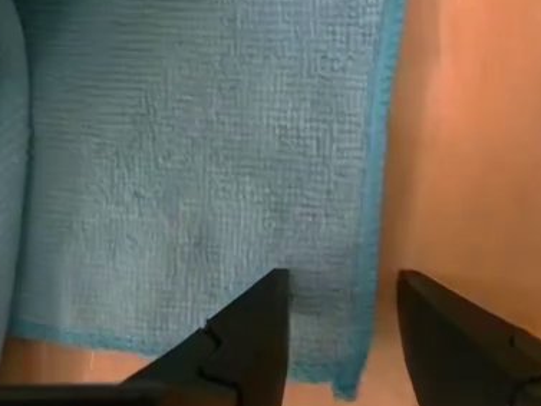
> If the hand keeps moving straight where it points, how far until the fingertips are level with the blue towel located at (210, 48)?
2.0 centimeters
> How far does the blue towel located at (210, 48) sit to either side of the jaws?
3.2 centimeters left
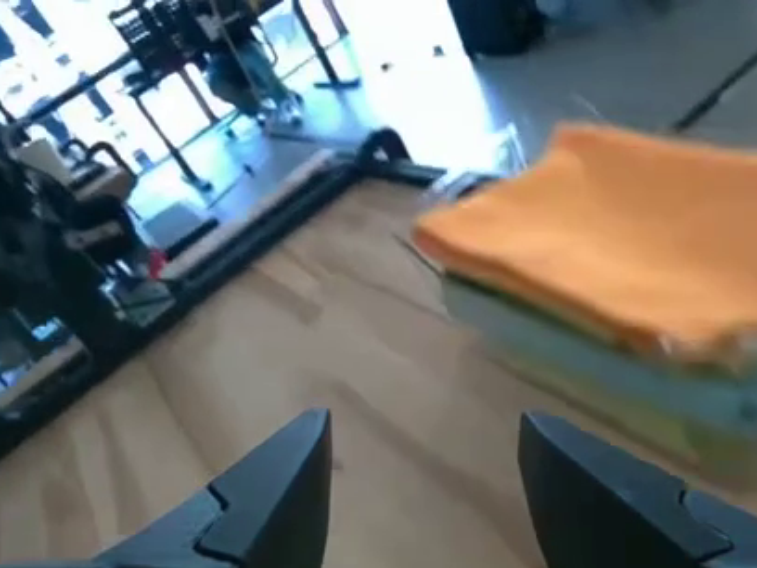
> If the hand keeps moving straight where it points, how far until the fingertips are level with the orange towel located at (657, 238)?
23.2 centimeters
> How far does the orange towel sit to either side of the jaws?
13.9 centimeters right
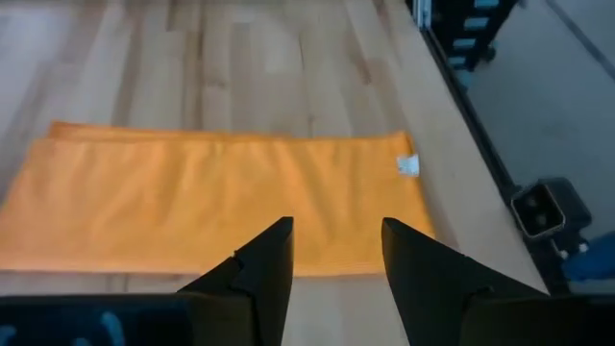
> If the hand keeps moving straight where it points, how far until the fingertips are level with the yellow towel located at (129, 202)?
17.1 centimeters
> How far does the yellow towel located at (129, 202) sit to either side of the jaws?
18.3 centimeters left
